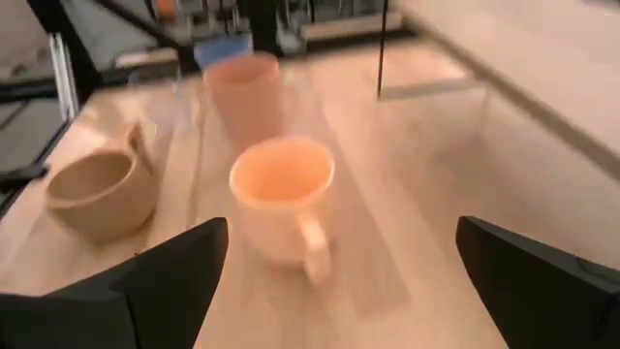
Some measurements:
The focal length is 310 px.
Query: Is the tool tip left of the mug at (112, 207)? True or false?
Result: false
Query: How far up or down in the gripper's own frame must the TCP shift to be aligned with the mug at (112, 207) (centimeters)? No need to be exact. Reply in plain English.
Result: The up/down move of the end effector in its own frame that lines it up with the mug at (112, 207) is 8 cm down.
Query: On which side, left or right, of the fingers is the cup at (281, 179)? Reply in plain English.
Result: Left!
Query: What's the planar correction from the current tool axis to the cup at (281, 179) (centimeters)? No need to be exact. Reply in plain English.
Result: You'd move 4 cm to the left and 5 cm down.
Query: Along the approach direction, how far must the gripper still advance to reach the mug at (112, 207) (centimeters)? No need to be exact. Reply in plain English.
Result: Still 17 cm.
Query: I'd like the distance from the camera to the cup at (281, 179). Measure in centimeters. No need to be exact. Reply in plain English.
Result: That's 30 cm.
